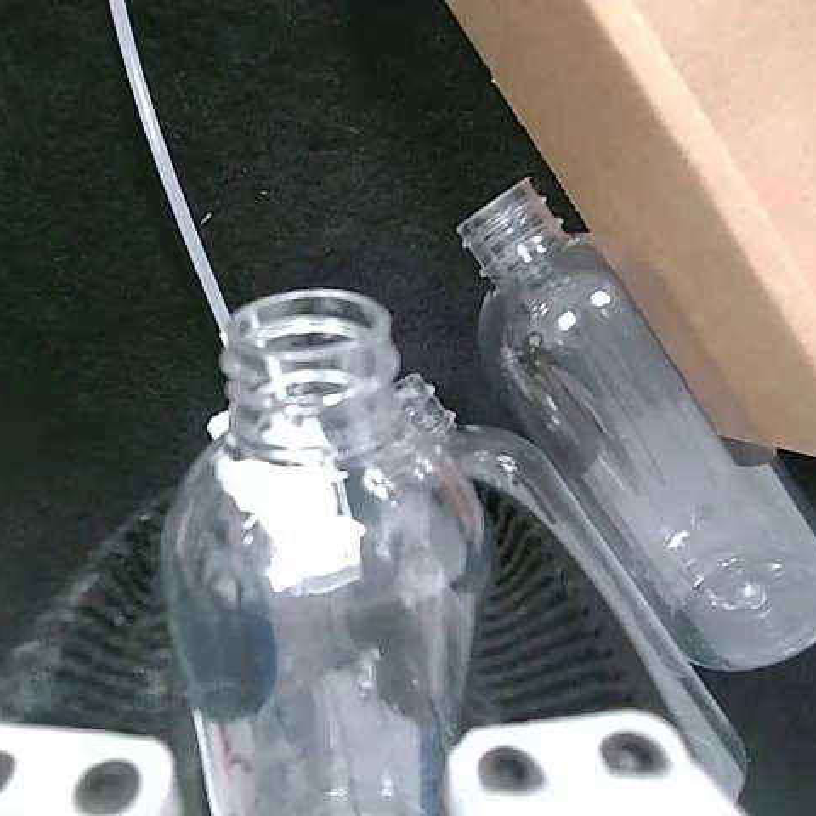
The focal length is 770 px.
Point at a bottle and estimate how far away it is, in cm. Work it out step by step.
Position in the image: (711, 536)
Opposite edges: (478, 211), (796, 652)
Span in the image = √((796 − 478)² + (652 − 211)²) = 544 px
Physical span ≈ 11.1 cm
Depth = focal length × physical span / span in the image = 770 × 11.1 / 544 = 15.7 cm
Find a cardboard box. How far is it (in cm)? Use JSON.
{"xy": [643, 118], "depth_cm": 12.6}
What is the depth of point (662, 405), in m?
0.16
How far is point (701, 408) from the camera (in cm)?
15.8
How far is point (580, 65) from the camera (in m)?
0.13
